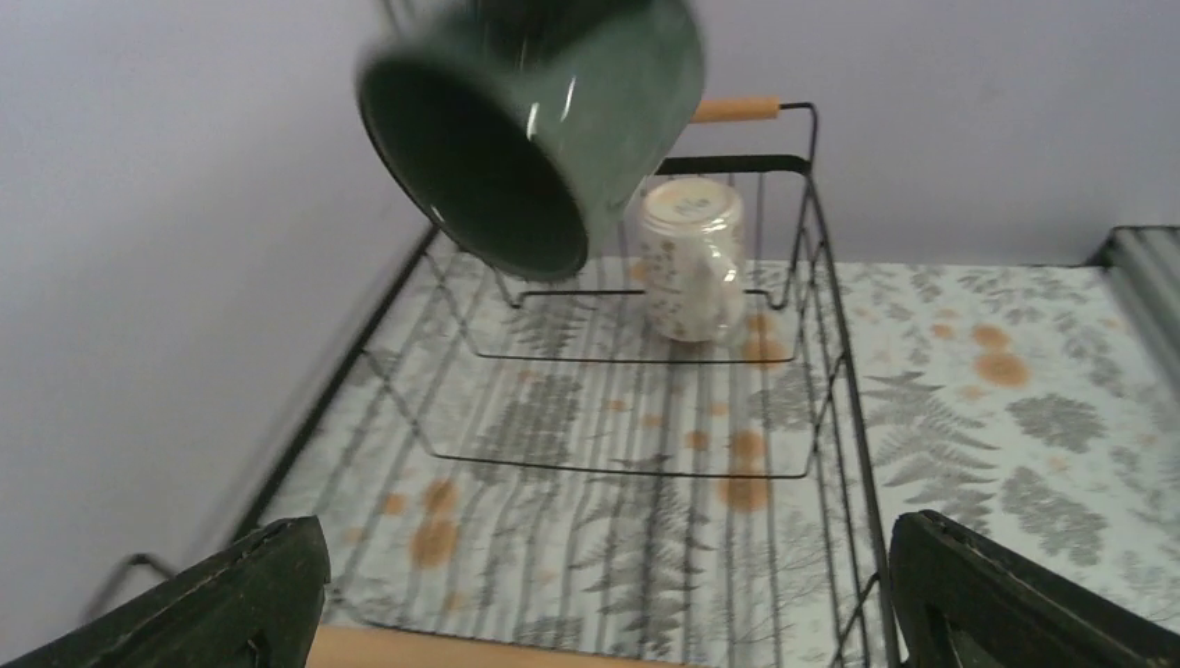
<question>Which way would a fan aimed from the handle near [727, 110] at the dark green mug near [530, 105] push the air, right or left as seen by the camera?</question>
<answer>left</answer>
<question>Which side of the dark green mug near [530, 105] is the handle not on, left or right?</question>
<answer>left</answer>
